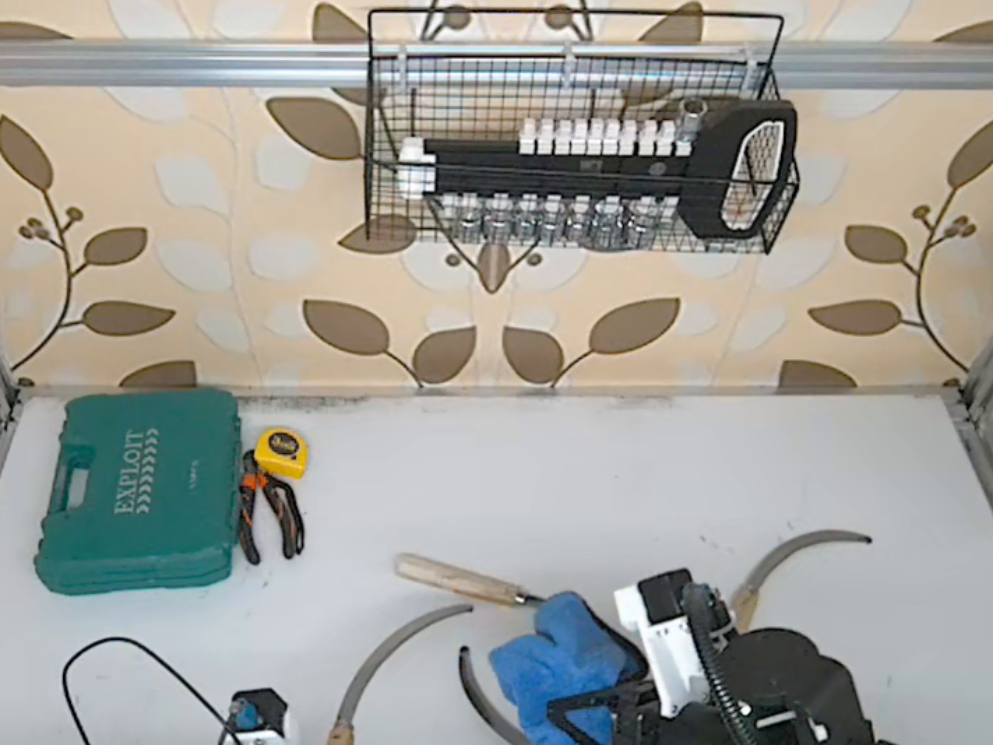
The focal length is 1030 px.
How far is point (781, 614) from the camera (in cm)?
104.4
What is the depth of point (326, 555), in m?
1.09
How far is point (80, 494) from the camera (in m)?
1.10
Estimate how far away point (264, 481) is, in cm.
113.0
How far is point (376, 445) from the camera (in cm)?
120.0
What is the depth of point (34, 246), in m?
1.11
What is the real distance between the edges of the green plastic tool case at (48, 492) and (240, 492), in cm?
21.2
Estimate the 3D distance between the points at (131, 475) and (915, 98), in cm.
85.9
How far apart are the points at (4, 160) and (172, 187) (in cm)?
16.7
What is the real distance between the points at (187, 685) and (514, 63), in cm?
61.5
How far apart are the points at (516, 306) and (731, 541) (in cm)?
35.4
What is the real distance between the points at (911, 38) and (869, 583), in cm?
52.1
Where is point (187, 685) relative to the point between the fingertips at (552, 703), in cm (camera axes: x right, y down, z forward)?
-24.4, -3.1, -9.9
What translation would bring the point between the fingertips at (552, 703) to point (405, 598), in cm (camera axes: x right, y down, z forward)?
-11.3, -4.8, 29.3
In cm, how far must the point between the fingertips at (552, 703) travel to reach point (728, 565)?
40.5
